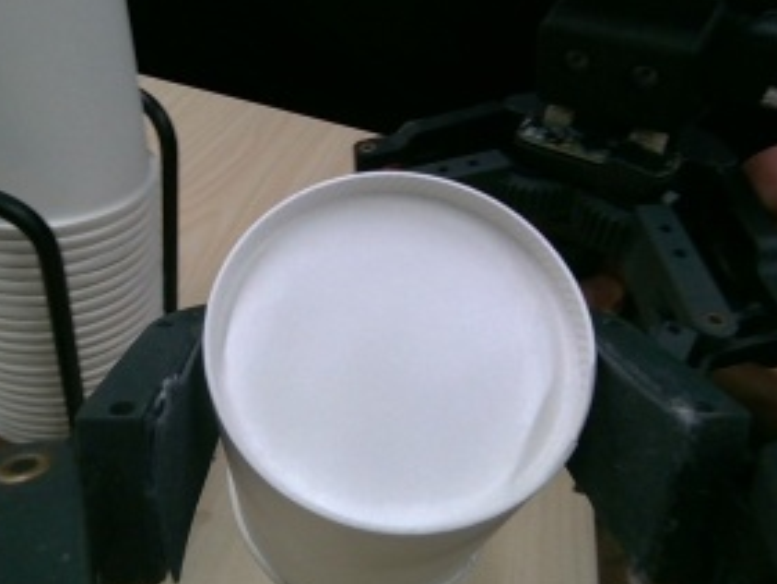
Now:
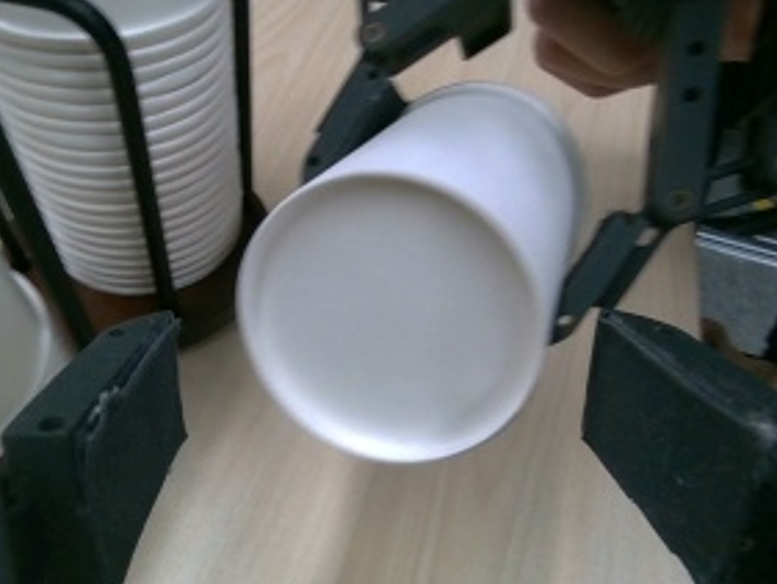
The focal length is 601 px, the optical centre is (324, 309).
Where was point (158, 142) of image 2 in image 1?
[82, 312]
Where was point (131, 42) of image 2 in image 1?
[61, 232]
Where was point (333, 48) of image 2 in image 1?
[266, 204]
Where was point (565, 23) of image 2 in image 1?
hidden
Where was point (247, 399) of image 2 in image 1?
hidden
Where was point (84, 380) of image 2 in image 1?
on the gripper
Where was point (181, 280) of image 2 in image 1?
hidden
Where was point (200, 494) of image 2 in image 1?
out of view
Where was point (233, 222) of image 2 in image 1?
hidden
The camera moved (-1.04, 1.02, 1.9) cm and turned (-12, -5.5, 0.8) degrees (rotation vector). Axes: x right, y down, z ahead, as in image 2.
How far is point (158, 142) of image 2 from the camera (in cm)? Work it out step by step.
Match in image 1: (82, 312)
Lens distortion: small
With the camera's turn undone = (82, 312) rotated by (12, 5.5, -0.8) degrees = (142, 189)
Disparity in y = 189 - 142 = 47 px
Pixels from centre = 189 - 309 = -120 px
Depth = (focal length × move down - pixels from centre × move ahead) / disparity = (601 × 1.02 - (-120) × 1.9) / 47 = (613.02 - (-228)) / 47 = 841.02 / 47 = 17.9 cm
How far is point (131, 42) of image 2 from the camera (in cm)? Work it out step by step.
Match in image 1: (61, 232)
Lens distortion: small
With the camera's turn undone = (61, 232) rotated by (12, 5.5, -0.8) degrees = (114, 107)
Disparity in y = 107 - 42 = 65 px
Pixels from centre = 107 - 309 = -202 px
Depth = (focal length × move down - pixels from centre × move ahead) / disparity = (601 × 1.02 - (-202) × 1.9) / 65 = (613.02 - (-383.8)) / 65 = 996.82 / 65 = 15.3 cm
